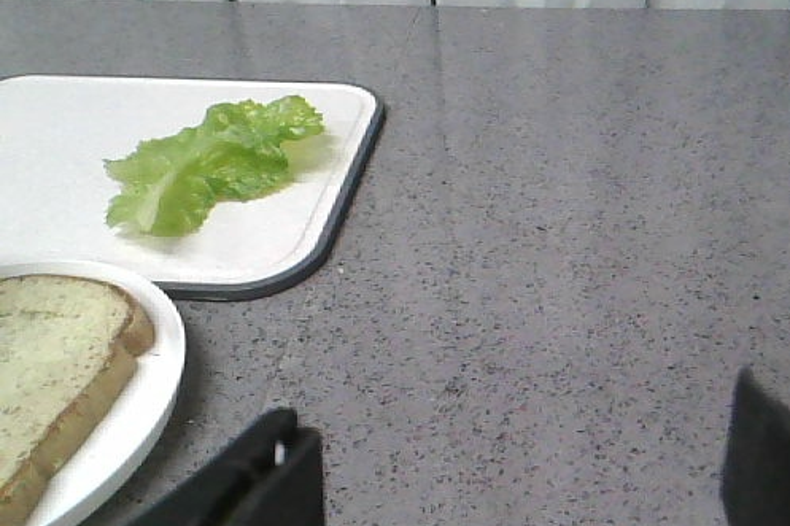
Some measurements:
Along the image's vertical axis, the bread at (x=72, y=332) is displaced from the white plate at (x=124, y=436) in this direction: up.
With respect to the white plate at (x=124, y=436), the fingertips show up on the right side of the frame.
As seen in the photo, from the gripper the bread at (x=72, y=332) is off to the left.
